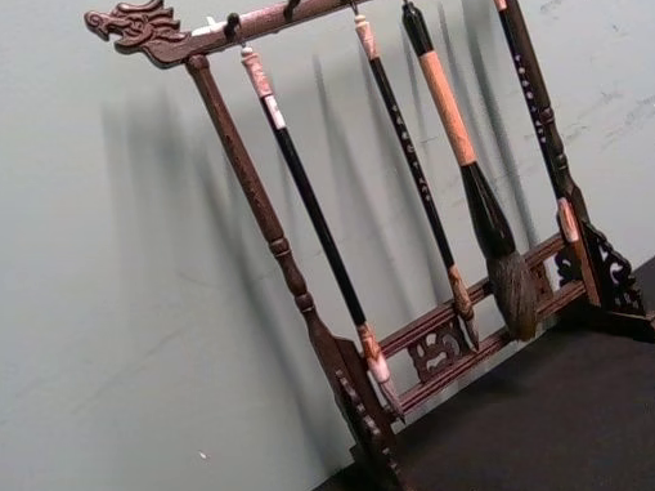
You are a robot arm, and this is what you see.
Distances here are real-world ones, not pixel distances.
Find the distance between pixel (63, 434) and pixel (23, 317). Tell me briefly.
=> Looks like 11.5 centimetres.
Tell me the distance from the viewpoint to pixel (206, 288). Tell me briefly.
=> Around 50.7 centimetres.
need distance pixel (70, 405) to pixel (139, 385)
Tell me briefly.
=> They're about 6.2 centimetres apart.
Are the camera and pixel (272, 349) less than 30 centimetres apart?
=> no
What's the 3D distance pixel (206, 288) to pixel (232, 420)? Tell me briefly.
=> Around 13.8 centimetres.
How far away from the viewer does pixel (63, 434) sit? Tell me briefly.
=> Pixel (63, 434) sits about 47.6 centimetres away.
How far away does pixel (70, 405) sit from the point where this was shot? Tell me briefly.
=> 47.7 centimetres.
Depth of pixel (23, 317) from the viewer? Tell me briefly.
=> Close to 46.6 centimetres.
